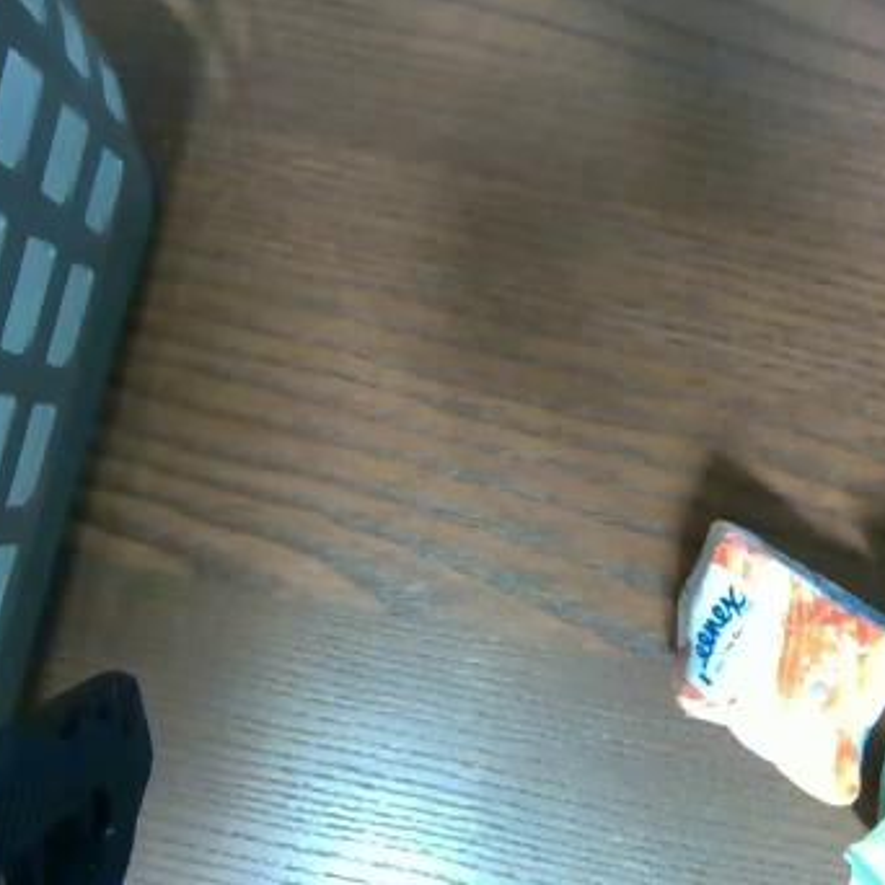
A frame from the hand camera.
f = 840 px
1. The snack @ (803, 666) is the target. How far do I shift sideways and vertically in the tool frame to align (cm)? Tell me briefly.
Move 6.6 centimeters to the right and 7.9 centimeters down.
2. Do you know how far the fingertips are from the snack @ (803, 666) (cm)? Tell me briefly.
Measured from the fingertips, the snack @ (803, 666) is 14.1 centimeters away.
